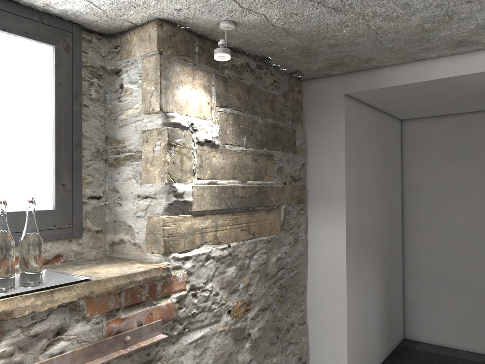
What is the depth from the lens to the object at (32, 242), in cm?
142.4
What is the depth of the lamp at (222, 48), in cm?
191.1
